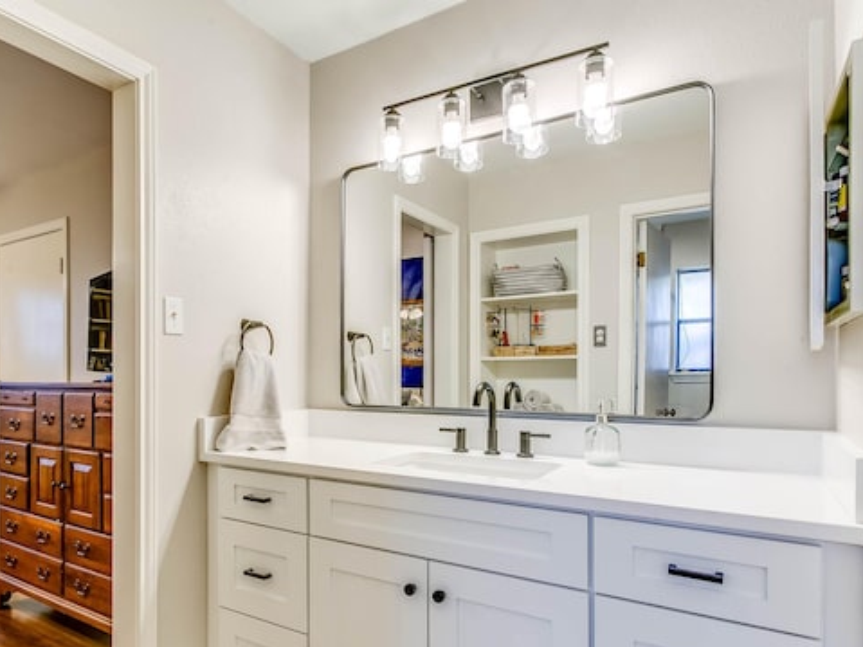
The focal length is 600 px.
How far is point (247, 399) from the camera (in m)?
1.970
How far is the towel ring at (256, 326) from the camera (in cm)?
208.9
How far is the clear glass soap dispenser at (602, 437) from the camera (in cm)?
169.4
